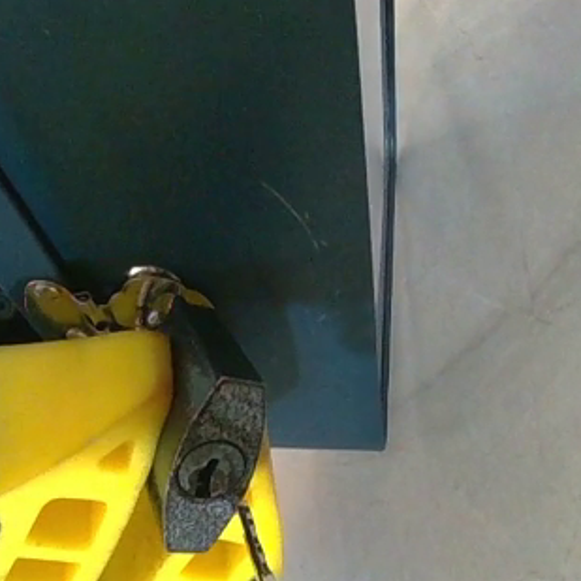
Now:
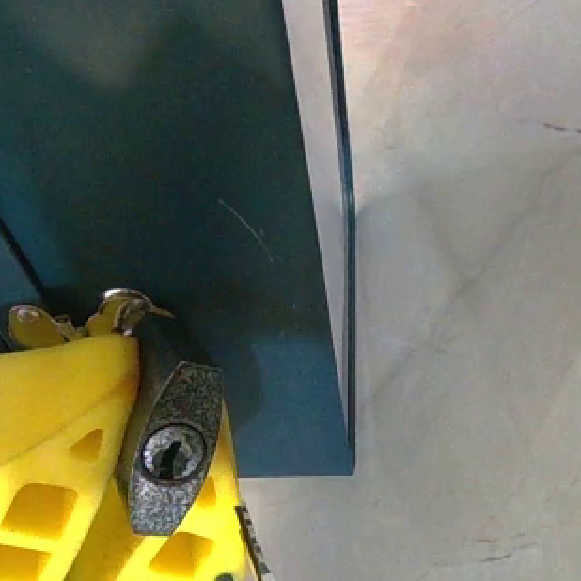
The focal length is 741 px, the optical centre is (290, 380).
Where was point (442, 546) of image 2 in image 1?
[540, 554]
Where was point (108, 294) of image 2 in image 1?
moved
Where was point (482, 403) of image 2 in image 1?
out of view
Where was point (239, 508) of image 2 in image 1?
moved
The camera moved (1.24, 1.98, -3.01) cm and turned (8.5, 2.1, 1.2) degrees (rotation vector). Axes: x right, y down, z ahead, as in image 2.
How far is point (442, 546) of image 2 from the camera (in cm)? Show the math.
In image 1: (540, 554)
Lens distortion: small
With the camera's turn undone = (540, 554) rotated by (-8.5, -2.1, -1.2) degrees = (526, 667)
Shift in y = 667 - 546 = 121 px
Pixels from centre = 667 - 380 = 287 px
Depth = (focal length * move down - pixels from centre * move ahead) / shift = (741 * 1.98 - 287 * (-3.01)) / 121 = (1467.18 - (-863.87)) / 121 = 2331.05 / 121 = 19.3 cm
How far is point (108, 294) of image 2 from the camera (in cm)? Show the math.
In image 1: it moved, so can't triangulate
Depth by eye ≈ 15.0 cm
